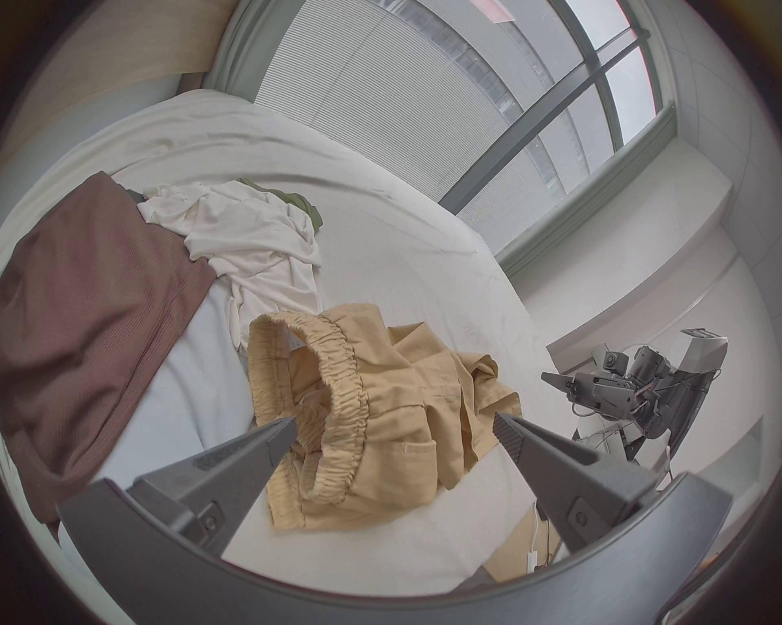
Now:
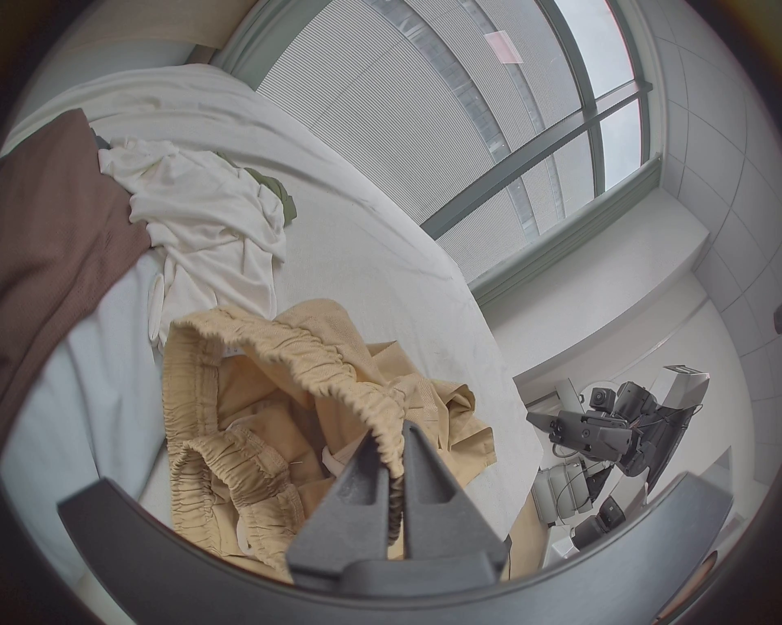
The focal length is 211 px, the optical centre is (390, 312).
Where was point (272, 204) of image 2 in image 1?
[301, 219]
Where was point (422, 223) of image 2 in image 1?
[440, 200]
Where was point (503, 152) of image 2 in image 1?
[515, 112]
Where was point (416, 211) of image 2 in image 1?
[433, 187]
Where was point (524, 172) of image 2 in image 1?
[541, 130]
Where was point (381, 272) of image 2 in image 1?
[405, 259]
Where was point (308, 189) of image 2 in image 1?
[326, 193]
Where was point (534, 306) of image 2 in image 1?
[565, 270]
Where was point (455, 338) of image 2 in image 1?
[482, 312]
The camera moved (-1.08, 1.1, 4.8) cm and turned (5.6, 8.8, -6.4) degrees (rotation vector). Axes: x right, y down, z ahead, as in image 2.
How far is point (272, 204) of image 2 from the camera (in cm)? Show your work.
In image 1: (301, 219)
Lens distortion: too large to triangulate
Depth ≈ 23.7 cm
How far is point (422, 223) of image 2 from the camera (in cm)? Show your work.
In image 1: (440, 200)
Lens distortion: too large to triangulate
Depth ≈ 146.1 cm
